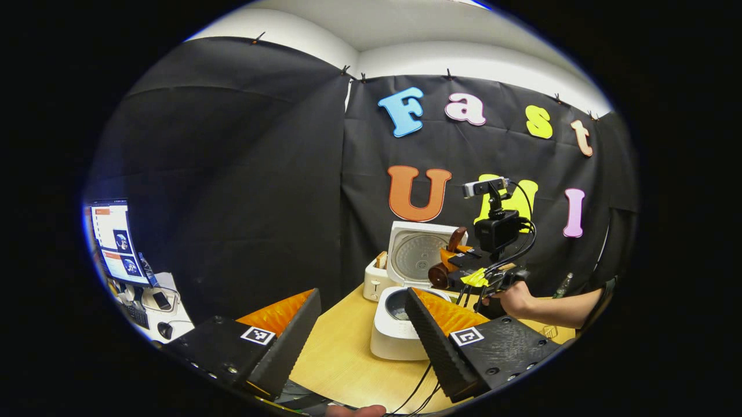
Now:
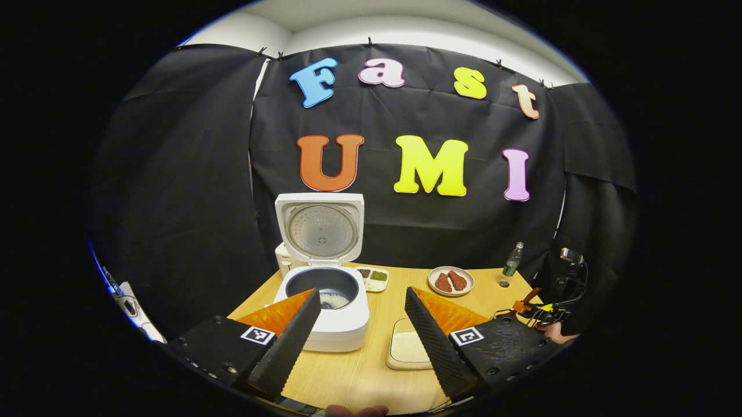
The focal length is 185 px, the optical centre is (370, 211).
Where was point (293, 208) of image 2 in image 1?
[406, 235]
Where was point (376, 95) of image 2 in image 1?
[462, 132]
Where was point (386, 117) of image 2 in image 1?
[471, 154]
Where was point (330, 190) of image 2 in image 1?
[417, 220]
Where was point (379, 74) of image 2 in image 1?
[463, 110]
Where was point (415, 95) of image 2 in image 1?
[495, 135]
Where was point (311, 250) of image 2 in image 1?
[409, 273]
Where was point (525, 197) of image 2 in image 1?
[579, 233]
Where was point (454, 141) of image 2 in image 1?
[527, 181]
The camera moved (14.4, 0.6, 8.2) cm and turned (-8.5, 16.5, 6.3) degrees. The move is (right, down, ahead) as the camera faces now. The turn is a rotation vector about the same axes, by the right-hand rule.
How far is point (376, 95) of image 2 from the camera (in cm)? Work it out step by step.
Same point in image 1: (462, 132)
Lens distortion: too large to triangulate
Estimated depth ≈ 67.2 cm
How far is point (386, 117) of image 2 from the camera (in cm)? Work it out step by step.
Same point in image 1: (471, 154)
Lens distortion: too large to triangulate
Estimated depth ≈ 69.9 cm
